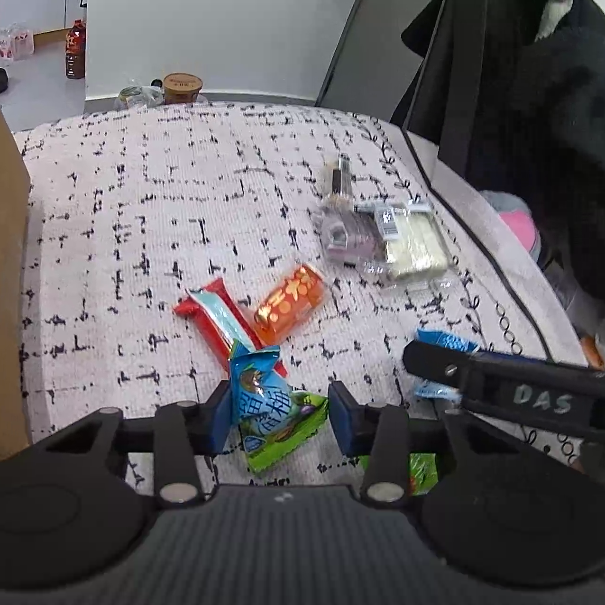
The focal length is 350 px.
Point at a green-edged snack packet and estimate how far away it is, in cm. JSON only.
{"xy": [274, 415], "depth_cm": 14.2}
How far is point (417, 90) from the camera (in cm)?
35.3
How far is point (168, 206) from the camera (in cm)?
22.9
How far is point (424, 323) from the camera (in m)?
0.233
